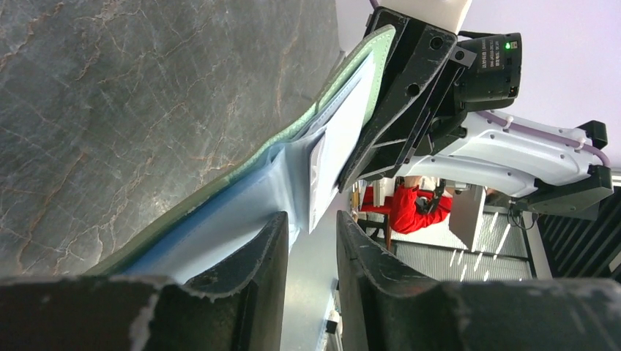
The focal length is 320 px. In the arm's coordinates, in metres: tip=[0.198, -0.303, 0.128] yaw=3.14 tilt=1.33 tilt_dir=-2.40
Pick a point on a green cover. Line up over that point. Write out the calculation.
Green cover: pixel (110, 267)
Going straight down, the gripper lands at: (117, 198)
Error right in the image ≈ -0.075 m
Error up in the image ≈ 0.002 m
Image right, in the arm's axes = (cos(yaw), sin(yaw)) = (cos(3.14), sin(3.14)) = (-1.000, 0.002)
Image up, in the arm's axes = (-sin(yaw), cos(yaw)) = (-0.002, -1.000)
Move = error right × image right + error up × image up = -0.075 × (-1.000, 0.002) + 0.002 × (-0.002, -1.000) = (0.075, -0.002) m
Goal = tip + move = (0.198, -0.303) + (0.075, -0.002) = (0.273, -0.305) m
Length of the move = √(0.075² + (-0.002)²) = 0.075 m
Lined up before the move (within 0.02 m)? 0.075 ≥ 0.02, so no
